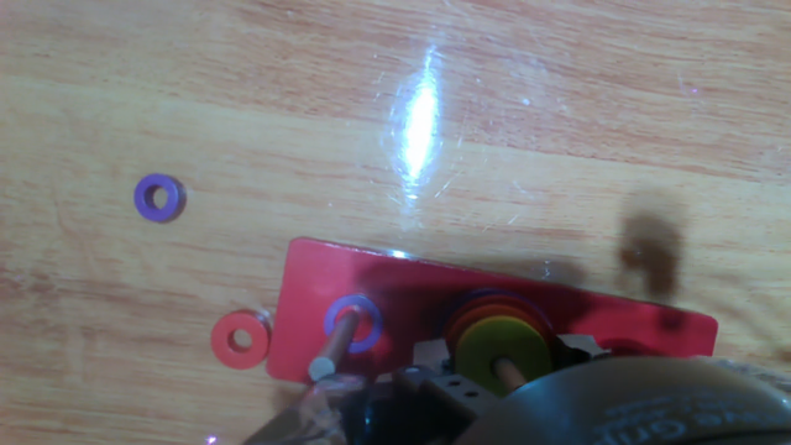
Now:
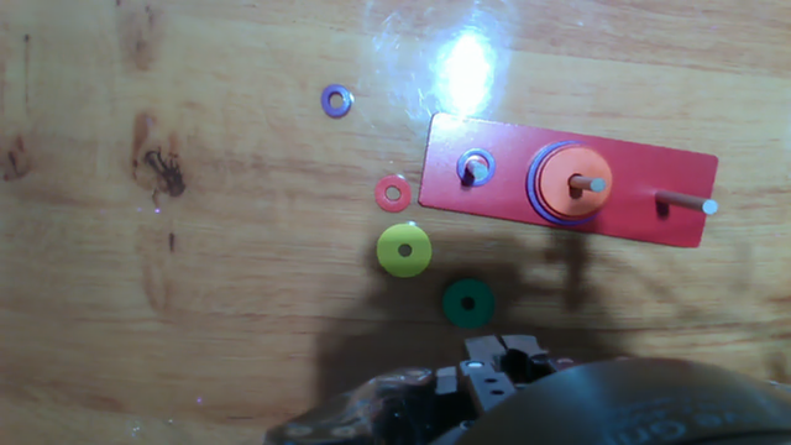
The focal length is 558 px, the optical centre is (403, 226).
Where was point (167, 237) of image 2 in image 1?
out of view
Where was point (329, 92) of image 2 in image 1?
[148, 185]
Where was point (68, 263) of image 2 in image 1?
out of view
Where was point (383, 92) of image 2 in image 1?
[235, 186]
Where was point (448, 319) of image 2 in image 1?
out of view
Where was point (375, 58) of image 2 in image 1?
[223, 137]
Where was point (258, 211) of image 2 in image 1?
[40, 358]
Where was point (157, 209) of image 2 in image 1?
out of view
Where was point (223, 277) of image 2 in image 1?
out of view
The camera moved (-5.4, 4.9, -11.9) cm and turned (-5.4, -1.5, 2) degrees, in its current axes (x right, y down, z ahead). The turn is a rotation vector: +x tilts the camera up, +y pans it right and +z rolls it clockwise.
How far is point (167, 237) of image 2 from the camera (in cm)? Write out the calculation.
Same point in image 1: out of view, so can't triangulate
Estimated depth ≈ 37.8 cm
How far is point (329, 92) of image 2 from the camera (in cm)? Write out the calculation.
Same point in image 1: (148, 185)
Lens distortion: small
With the camera's turn undone = (148, 185) rotated by (5.4, 1.5, -2) degrees = (161, 141)
Shift in x = 161 − 329 = -168 px
Pixels from centre = 161 − 403 = -242 px
Depth = (focal length × move right − pixels from centre × move ahead) / shift = (558 × (-5.4) − (-242) × (-11.9)) / (-168) = (-3013.2 − 2879.8) / (-168) = -5893 / (-168) = 35.1 cm
